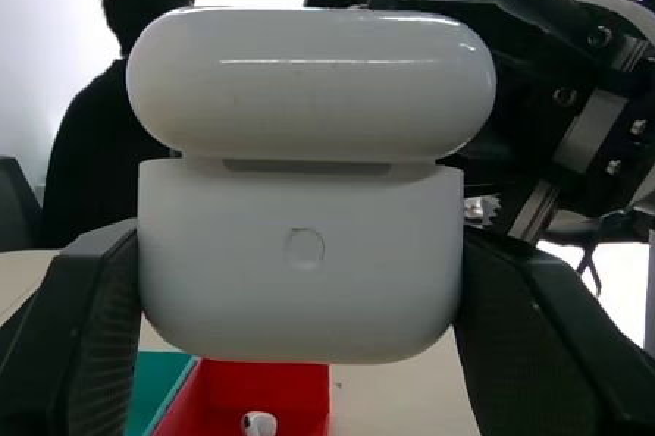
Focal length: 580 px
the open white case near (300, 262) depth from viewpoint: 85 mm.
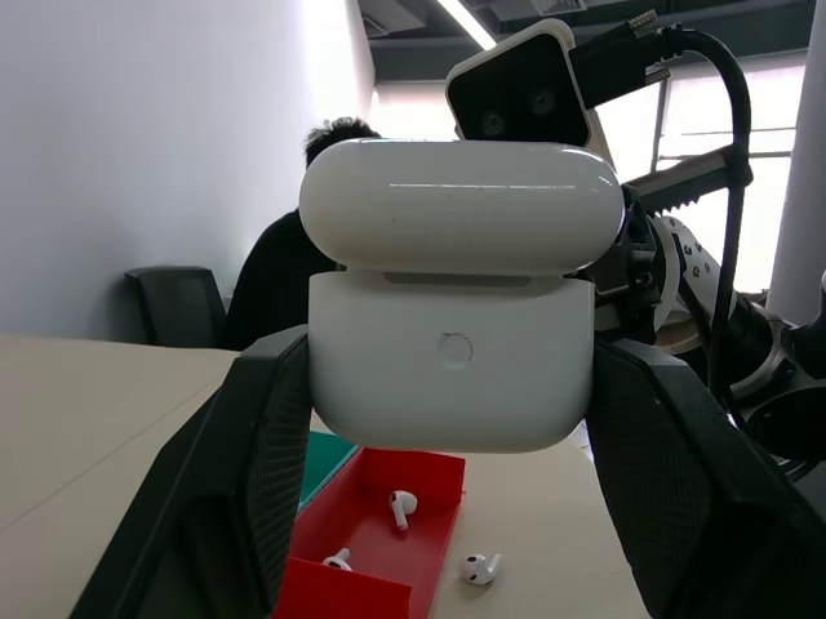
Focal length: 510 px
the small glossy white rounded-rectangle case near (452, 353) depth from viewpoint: 87 mm.
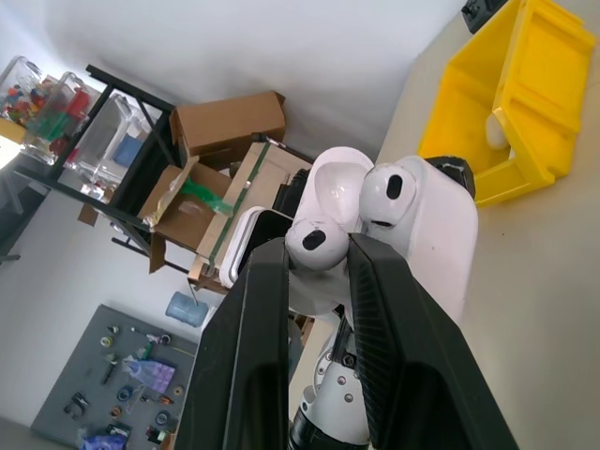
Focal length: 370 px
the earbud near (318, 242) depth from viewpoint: 94 mm.
